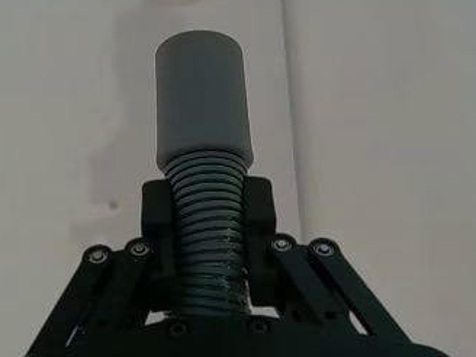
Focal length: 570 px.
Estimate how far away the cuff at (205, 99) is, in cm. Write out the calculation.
Actual size ≈ 2.8 cm
Opposite edges: (157, 102), (245, 98)
Size in pixels = √((245 - 157)² + (102 - 98)²) = 88 px
Distance from the camera = focal length × actual size / size in pixels = 570 × 2.8 / 88 = 18.1 cm
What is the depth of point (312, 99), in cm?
45.3
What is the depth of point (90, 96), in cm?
37.3
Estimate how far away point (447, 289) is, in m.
0.34
